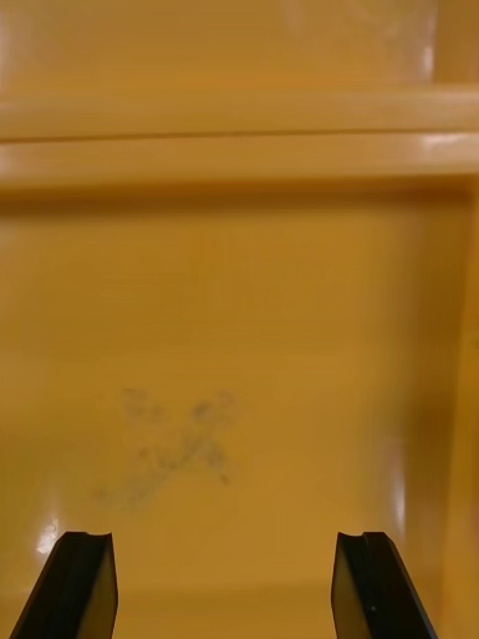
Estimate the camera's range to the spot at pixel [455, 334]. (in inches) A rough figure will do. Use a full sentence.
The distance from the camera to the spot at pixel [455, 334] is 10 inches.
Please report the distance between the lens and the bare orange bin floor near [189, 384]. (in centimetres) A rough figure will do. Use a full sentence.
The bare orange bin floor near [189, 384] appears at a camera distance of 26 centimetres.
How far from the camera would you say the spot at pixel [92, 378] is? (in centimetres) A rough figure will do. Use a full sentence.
Along the camera's viewing axis, the spot at pixel [92, 378] is 25 centimetres out.
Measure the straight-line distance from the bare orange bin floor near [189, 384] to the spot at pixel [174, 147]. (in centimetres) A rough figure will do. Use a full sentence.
The distance separating the bare orange bin floor near [189, 384] and the spot at pixel [174, 147] is roughly 13 centimetres.
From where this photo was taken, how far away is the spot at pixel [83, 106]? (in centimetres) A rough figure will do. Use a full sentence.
Along the camera's viewing axis, the spot at pixel [83, 106] is 16 centimetres out.
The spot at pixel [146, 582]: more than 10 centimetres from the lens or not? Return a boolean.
True
